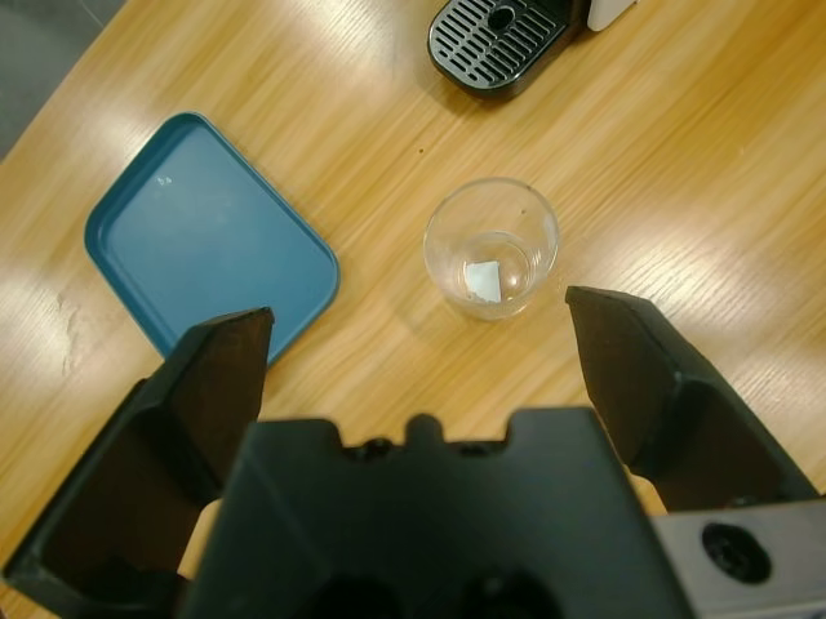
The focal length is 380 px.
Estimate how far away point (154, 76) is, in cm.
37.0
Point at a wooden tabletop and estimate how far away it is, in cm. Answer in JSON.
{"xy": [697, 169], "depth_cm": 26.2}
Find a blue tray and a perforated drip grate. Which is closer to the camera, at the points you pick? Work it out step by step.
Blue tray: at (208, 246), depth: about 34.2 cm
Perforated drip grate: at (497, 39), depth: about 27.3 cm
Compare the depths: 27.3 < 34.2
Closer to the camera: perforated drip grate
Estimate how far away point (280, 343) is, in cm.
32.1
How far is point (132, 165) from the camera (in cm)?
35.3
